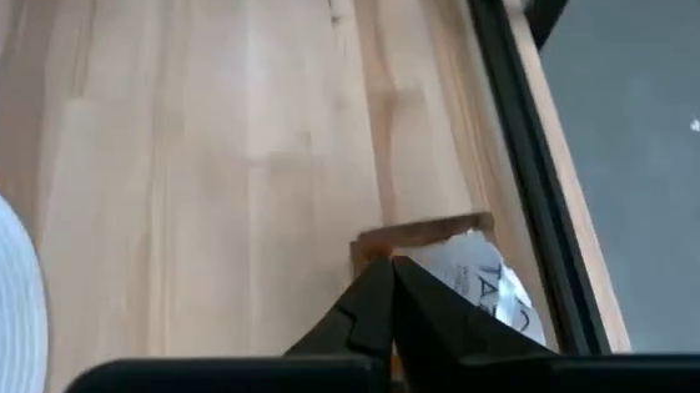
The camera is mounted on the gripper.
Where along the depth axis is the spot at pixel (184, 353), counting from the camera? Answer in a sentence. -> The z-distance from the camera to the spot at pixel (184, 353) is 237 millimeters.
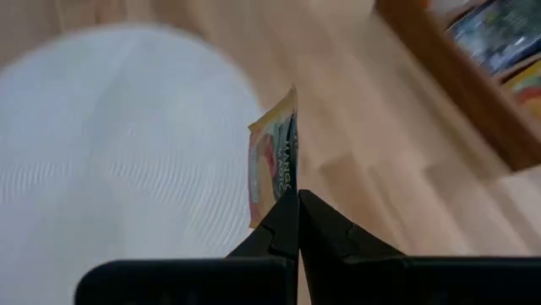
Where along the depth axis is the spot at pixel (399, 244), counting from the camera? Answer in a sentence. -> The z-distance from the camera to the spot at pixel (399, 244) is 241 millimeters.
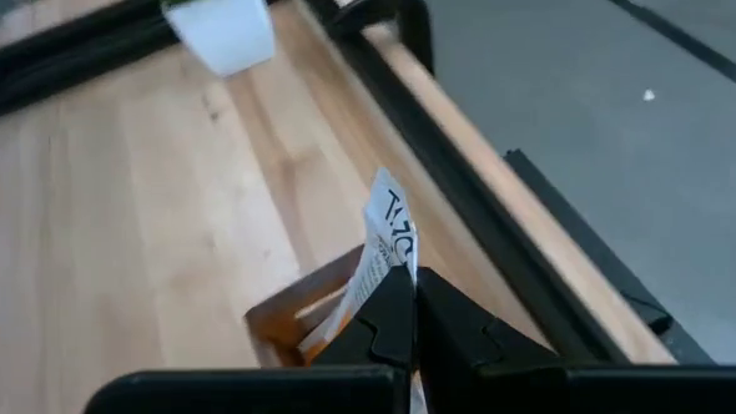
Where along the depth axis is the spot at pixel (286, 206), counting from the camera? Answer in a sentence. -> The z-distance from the camera to the spot at pixel (286, 206) is 262 millimeters.
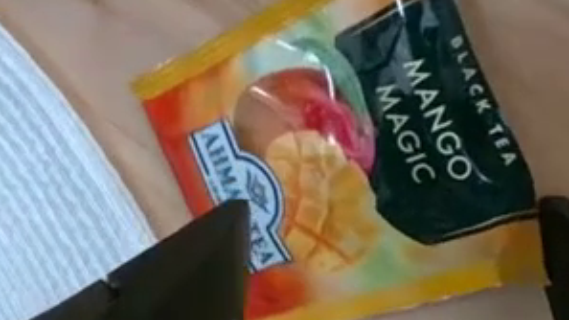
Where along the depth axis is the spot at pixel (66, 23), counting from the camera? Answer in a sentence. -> The z-distance from the camera to the spot at pixel (66, 23) is 142 millimeters.
